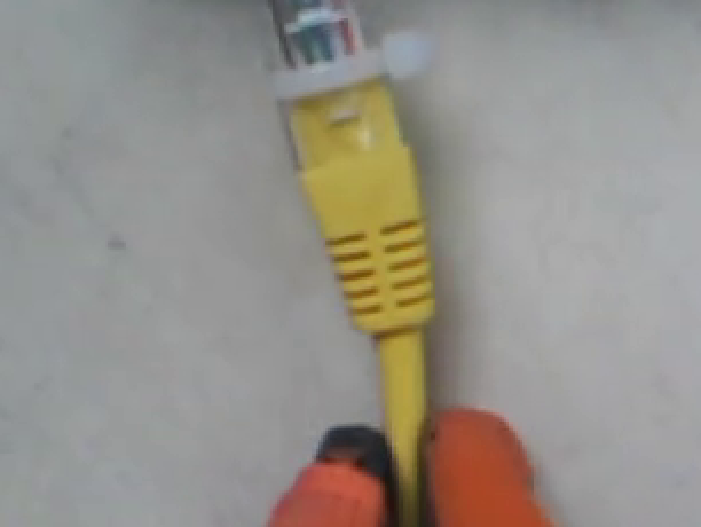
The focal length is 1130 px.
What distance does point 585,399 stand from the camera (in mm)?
132

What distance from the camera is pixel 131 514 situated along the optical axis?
13.2cm

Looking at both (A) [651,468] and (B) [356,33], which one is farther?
(A) [651,468]

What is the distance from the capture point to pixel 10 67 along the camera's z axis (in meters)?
0.124

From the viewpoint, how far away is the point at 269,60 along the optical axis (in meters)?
0.125

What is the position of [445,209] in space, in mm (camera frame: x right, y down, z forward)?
(11, -6, 128)

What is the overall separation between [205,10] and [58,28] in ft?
0.052

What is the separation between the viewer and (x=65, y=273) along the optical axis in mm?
127

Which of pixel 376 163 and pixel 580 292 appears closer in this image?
pixel 376 163

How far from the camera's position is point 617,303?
0.427ft

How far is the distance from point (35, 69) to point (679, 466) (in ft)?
0.283

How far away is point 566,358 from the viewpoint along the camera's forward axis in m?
0.131

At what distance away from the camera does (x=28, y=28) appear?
12.3 centimetres

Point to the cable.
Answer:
(353, 198)

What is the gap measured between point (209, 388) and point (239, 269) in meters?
0.014

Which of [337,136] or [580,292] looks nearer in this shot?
[337,136]

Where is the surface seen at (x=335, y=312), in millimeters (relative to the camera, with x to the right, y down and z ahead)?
(-2, 6, 129)

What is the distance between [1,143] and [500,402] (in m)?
0.063
